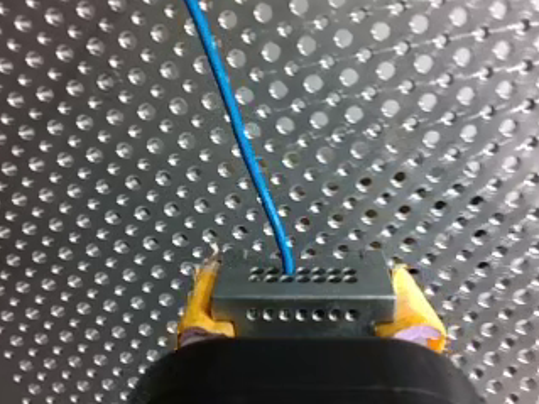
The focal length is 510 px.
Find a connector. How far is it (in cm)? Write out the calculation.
Location: (303, 294)
Edges: (212, 292), (394, 295)
Size in pixels = √((394 - 212)² + (295 - 292)²) = 182 px
True size ≈ 4.1 cm
Depth = focal length × true size / size in pixels = 510 × 4.1 / 182 = 11.5 cm
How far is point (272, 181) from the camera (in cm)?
30.3
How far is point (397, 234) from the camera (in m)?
0.30
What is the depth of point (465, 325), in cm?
31.3
